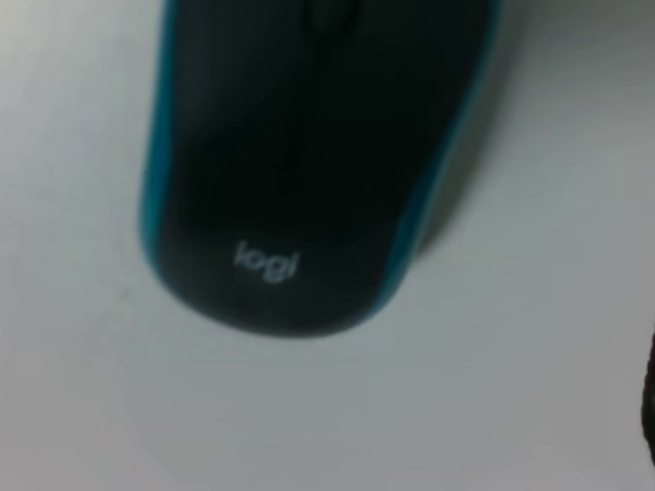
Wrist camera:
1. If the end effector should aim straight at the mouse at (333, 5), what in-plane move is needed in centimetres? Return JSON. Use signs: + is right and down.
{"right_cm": 0.5, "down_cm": -4.2}
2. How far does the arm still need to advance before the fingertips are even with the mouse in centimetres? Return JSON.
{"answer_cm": 4.5}
